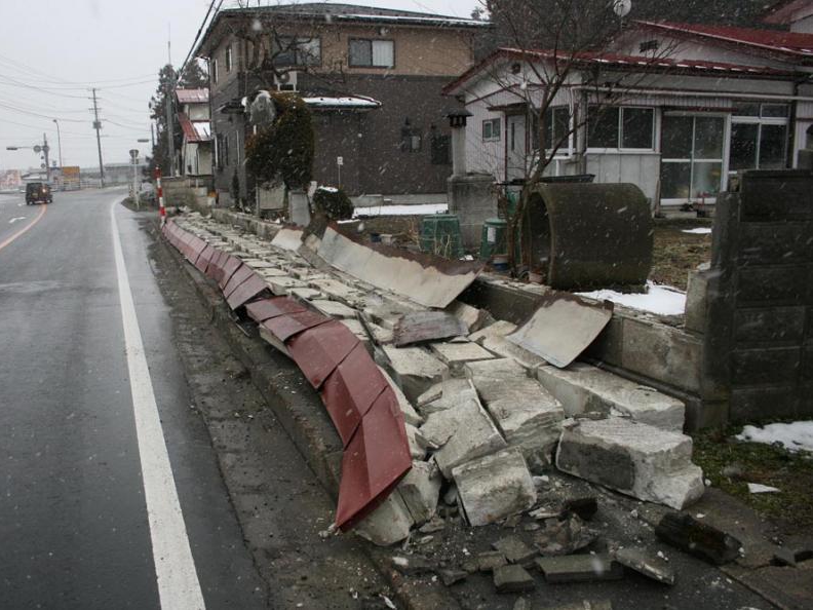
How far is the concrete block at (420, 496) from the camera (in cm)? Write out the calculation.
Opposite edges: (418, 460), (418, 525)
Real size ≈ 32.7 cm
Apparent size = 525 - 460 = 65 px
Focal length ≈ 730 px
Depth = focal length * real size / apparent size = 730 * 32.7 / 65 = 367.2 cm
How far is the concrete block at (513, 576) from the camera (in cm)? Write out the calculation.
Opposite edges: (492, 579), (534, 580)
Real size ≈ 17.5 cm
Apparent size = sqrt((534 - 492)^2 + (580 - 579)^2) = 42 px
Depth = focal length * real size / apparent size = 730 * 17.5 / 42 = 304.2 cm
